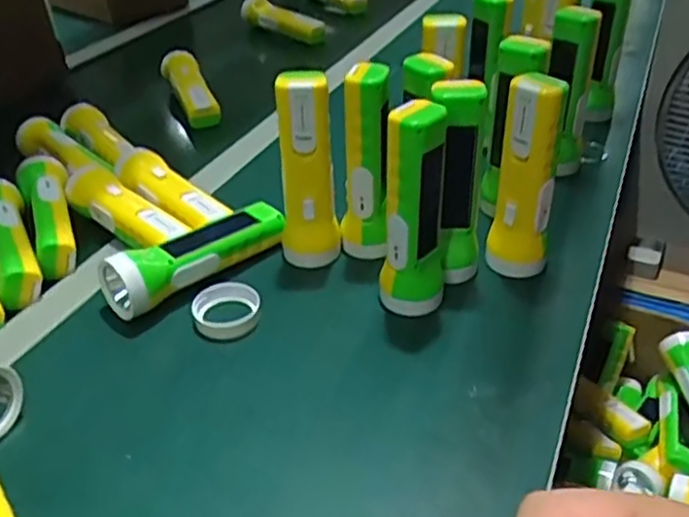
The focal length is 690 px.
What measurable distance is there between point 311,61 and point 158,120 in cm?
51.9

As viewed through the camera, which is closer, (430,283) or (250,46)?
(430,283)

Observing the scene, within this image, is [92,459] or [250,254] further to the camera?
[250,254]

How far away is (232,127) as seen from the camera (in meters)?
1.546

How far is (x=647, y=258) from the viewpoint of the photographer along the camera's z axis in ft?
3.233

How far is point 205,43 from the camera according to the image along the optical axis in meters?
1.428

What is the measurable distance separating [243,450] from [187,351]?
112 mm

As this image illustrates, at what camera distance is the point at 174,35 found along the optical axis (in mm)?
1441

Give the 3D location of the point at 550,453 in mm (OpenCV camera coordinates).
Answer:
(135, 127, 451)

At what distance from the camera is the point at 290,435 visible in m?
0.456

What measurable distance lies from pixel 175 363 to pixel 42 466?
11.4 cm

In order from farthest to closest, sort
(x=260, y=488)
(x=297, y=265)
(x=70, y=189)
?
(x=70, y=189), (x=297, y=265), (x=260, y=488)

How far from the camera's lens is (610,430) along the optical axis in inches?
33.70

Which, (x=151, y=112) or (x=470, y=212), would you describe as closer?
(x=470, y=212)

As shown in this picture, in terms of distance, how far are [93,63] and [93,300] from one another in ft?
3.367

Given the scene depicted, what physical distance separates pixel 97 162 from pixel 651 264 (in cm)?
75.3

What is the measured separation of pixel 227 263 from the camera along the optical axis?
1.964 ft

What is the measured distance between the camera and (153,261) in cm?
55.5

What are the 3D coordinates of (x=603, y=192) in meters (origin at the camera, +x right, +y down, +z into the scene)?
(0.297, -0.075, 0.789)

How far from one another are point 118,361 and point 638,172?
29.02 inches

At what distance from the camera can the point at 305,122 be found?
0.543 m

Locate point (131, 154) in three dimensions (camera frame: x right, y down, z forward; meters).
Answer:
(-0.228, -0.112, 0.741)

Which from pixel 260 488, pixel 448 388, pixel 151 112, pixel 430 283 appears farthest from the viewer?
pixel 151 112
